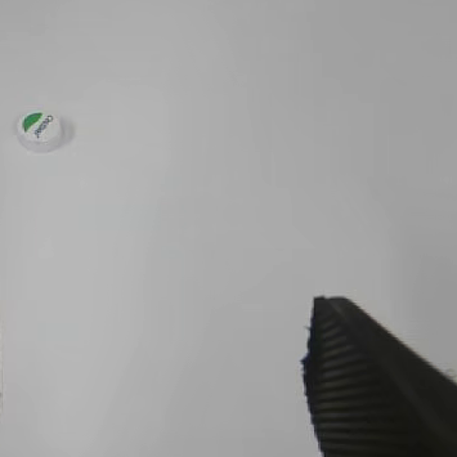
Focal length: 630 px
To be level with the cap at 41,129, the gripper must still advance thirty-four centimetres.
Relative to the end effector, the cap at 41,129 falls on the left.
